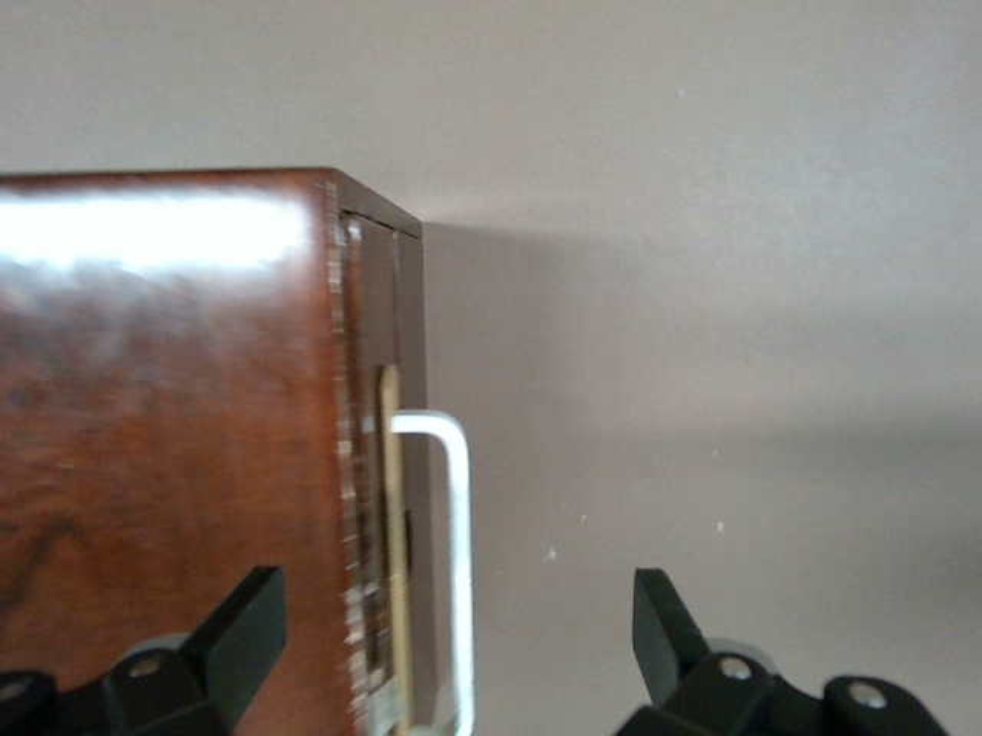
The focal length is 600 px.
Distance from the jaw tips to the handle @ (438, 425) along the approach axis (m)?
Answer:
approx. 0.088 metres
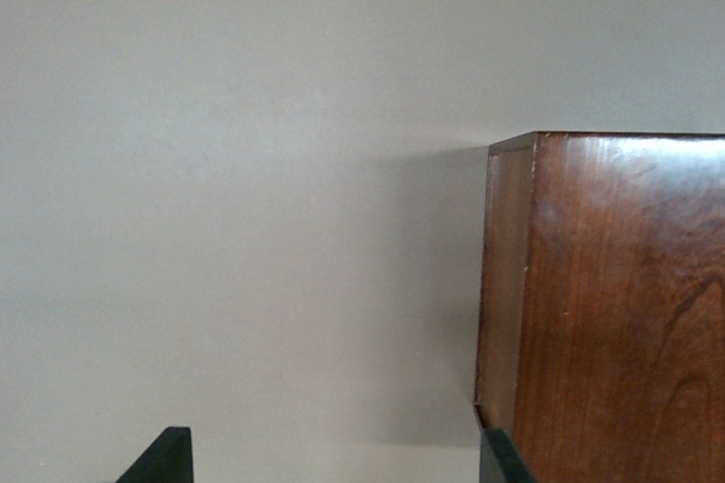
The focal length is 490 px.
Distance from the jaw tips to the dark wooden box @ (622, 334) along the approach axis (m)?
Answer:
approx. 0.254 metres
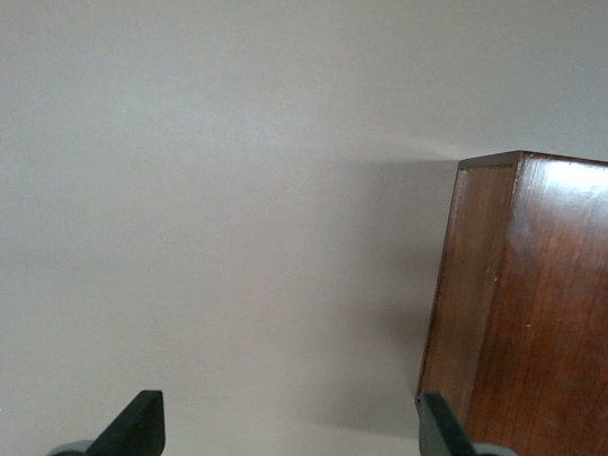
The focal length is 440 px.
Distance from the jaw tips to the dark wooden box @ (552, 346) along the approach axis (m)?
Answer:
approx. 0.225 metres
